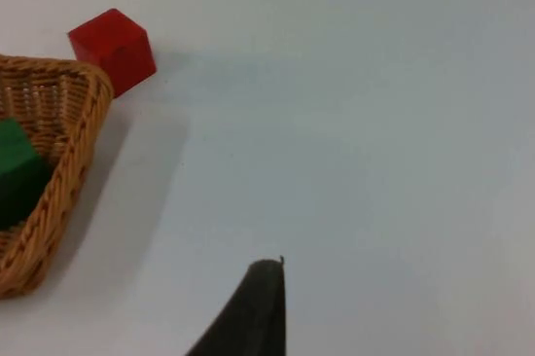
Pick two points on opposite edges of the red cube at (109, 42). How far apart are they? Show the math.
Actual size ≈ 6.6 cm
Opposite edges: (94, 18), (136, 83)
Size in pixels = sqrt((136 - 94)^2 + (83 - 18)^2) = 77 px
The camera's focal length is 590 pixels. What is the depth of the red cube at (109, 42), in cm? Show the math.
Depth = focal length * actual size / size in pixels = 590 * 6.6 / 77 = 50.6 cm
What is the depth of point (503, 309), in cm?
39.8
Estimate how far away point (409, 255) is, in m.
0.425
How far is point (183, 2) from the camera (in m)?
0.620
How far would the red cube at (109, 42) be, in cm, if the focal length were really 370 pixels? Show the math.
Depth = focal length * actual size / size in pixels = 370 * 6.6 / 77 = 31.7 cm
